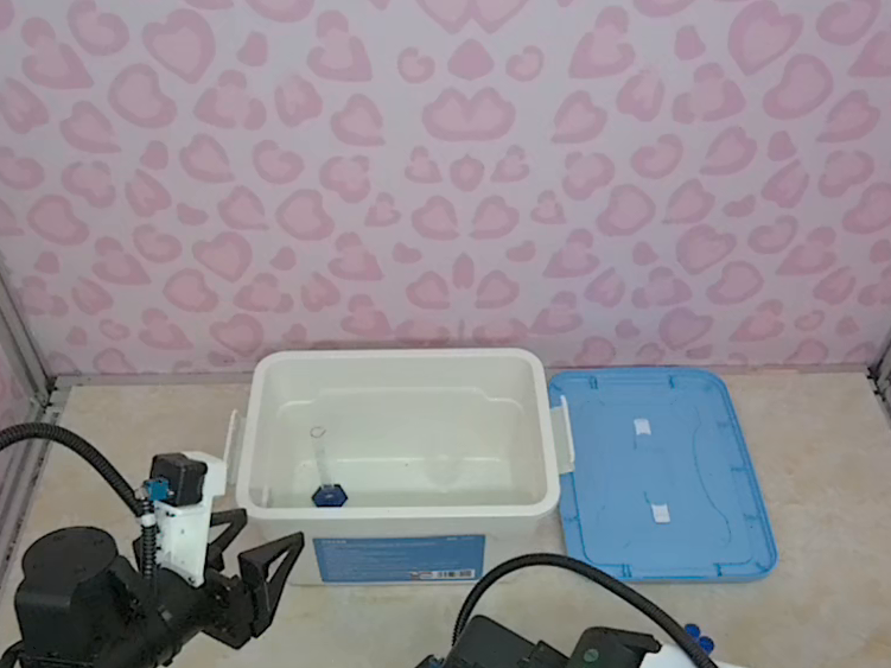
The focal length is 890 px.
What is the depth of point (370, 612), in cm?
99.9
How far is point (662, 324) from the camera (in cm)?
121.1
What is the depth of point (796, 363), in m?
1.261
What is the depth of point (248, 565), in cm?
64.6
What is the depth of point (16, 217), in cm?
106.9
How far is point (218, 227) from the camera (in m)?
1.084
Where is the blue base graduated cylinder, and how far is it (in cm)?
(328, 495), 108.9 cm
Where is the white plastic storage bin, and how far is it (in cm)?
(405, 466), 112.5 cm
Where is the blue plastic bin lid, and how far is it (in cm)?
(662, 484), 110.6 cm
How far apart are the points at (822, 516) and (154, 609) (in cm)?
81.9
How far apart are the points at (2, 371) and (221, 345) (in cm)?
28.9
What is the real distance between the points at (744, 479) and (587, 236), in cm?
36.2
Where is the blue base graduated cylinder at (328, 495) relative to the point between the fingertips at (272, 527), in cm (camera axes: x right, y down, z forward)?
1.0, -0.9, 35.7
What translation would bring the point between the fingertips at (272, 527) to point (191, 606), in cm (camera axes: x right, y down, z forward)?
-4.2, 4.9, -9.6
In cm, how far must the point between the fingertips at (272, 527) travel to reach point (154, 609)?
13.9
